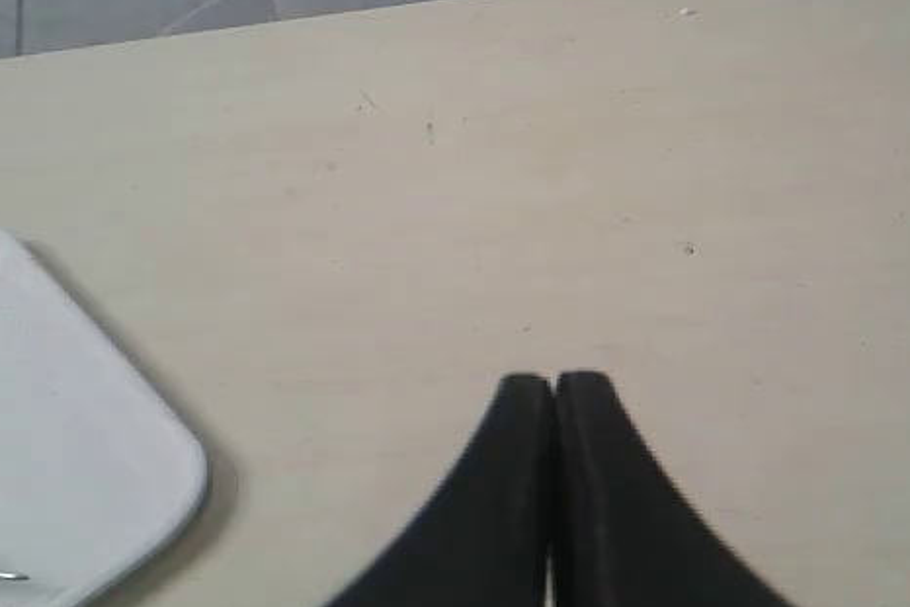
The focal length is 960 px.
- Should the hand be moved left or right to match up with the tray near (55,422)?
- I'd say left.
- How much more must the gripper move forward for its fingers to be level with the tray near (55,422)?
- It's 218 mm.
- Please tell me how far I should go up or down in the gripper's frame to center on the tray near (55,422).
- You'd move 143 mm down.
